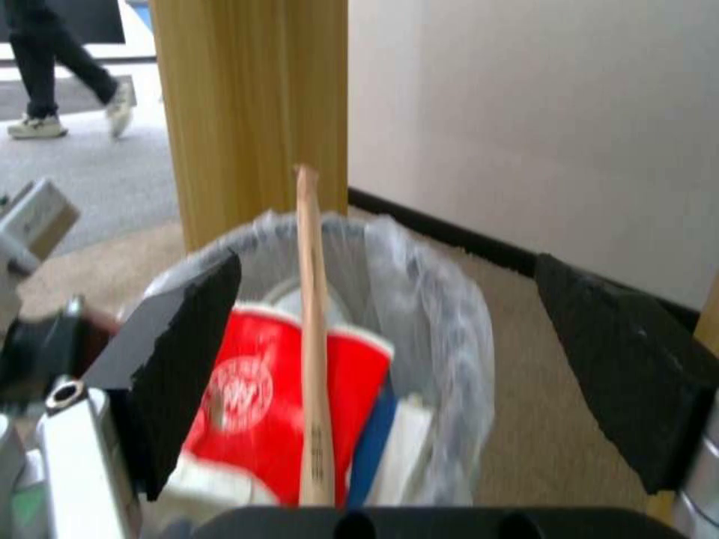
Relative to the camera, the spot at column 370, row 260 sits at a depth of 29.1 cm.
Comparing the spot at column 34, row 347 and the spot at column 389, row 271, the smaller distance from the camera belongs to the spot at column 34, row 347.
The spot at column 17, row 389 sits 20.0 cm from the camera.
